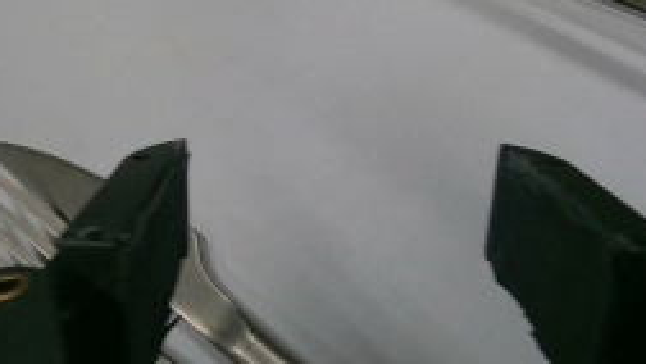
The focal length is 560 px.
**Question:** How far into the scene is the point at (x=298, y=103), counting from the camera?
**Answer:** 18.4 centimeters

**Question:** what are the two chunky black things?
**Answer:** they look like the fingers of the gripper holding the camera.

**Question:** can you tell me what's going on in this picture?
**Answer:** it's a close-up of a pale, mostly bare surface with two dark gripper fingers at the sides and some silver cutlery, including a fork, at the lower left.

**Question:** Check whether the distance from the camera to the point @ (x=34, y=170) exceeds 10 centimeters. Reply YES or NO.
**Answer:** YES

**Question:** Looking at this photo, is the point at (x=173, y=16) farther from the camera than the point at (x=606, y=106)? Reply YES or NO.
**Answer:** YES

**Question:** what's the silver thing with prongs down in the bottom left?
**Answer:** a metal fork

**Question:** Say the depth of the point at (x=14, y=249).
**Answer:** 16.6 centimeters

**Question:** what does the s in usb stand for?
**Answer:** serial

